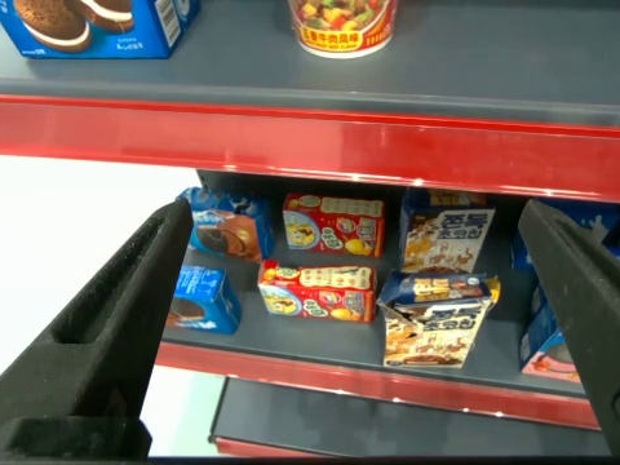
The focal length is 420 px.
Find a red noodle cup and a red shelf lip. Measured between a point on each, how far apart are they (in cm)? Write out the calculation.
Red noodle cup: pixel (344, 27), depth ≈ 24.4 cm
Red shelf lip: pixel (468, 398), depth ≈ 53.4 cm
Gap across the image ≈ 36.9 cm
Depth gap = 53.4 − 24.4 = 29.0 cm
Total distance = √(gap across the image² + depth gap²) = √(36.9² + 29.0²) = 46.9 cm
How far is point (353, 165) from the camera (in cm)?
24.2
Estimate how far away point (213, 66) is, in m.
0.259
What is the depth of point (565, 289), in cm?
10.4
